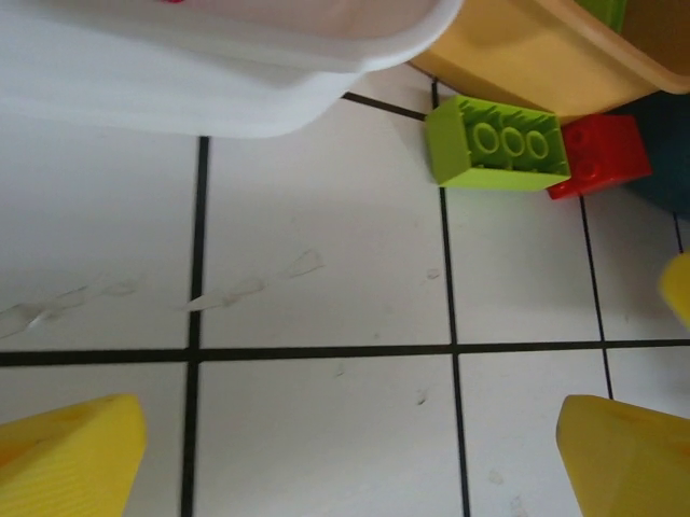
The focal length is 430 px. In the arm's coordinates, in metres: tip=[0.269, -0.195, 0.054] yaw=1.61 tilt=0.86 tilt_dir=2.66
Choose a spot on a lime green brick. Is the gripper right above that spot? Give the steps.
Lime green brick: at (487, 144)
Where the gripper would land: (275, 402)
Offset right in the image ≈ 0.081 m
Offset up in the image ≈ 0.100 m
Image right, in the arm's axes = (cos(yaw), sin(yaw)) = (cos(1.61), sin(1.61)) = (-0.039, 0.999)
Image up, in the arm's axes = (-sin(yaw), cos(yaw)) = (-0.999, -0.039)
Move = offset right × image right + offset up × image up = 0.081 × (-0.039, 0.999) + 0.100 × (-0.999, -0.039) = (-0.103, 0.077) m
Target = tip + move = (0.269, -0.195) + (-0.103, 0.077) = (0.166, -0.118) m
Distance to move = √((-0.103)² + 0.077²) = 0.129 m
Lined up (within 0.02 m)? 0.129 ≥ 0.02, so no
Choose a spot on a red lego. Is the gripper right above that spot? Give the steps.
Red lego: at (605, 148)
Where the gripper would land: (275, 402)
Offset right in the image ≈ 0.142 m
Offset up in the image ≈ 0.109 m
Image right, in the arm's axes = (cos(yaw), sin(yaw)) = (cos(1.61), sin(1.61)) = (-0.039, 0.999)
Image up, in the arm's axes = (-sin(yaw), cos(yaw)) = (-0.999, -0.039)
Move = offset right × image right + offset up × image up = 0.142 × (-0.039, 0.999) + 0.109 × (-0.999, -0.039) = (-0.114, 0.138) m
Target = tip + move = (0.269, -0.195) + (-0.114, 0.138) = (0.155, -0.057) m
Distance to move = √((-0.114)² + 0.138²) = 0.179 m
Lined up (within 0.02 m)? 0.179 ≥ 0.02, so no
